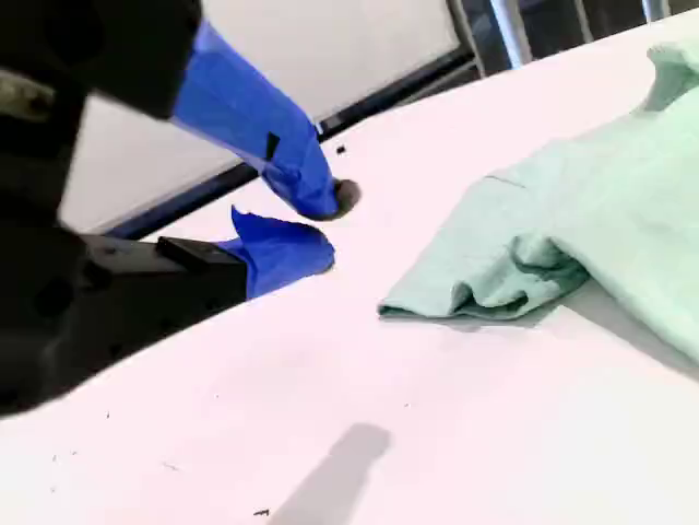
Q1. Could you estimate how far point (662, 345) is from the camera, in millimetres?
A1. 148 millimetres

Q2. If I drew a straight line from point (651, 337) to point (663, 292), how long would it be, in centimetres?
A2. 1.7 centimetres

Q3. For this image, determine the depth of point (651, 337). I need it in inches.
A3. 6.0 inches

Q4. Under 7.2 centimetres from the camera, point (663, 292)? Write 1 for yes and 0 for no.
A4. 0

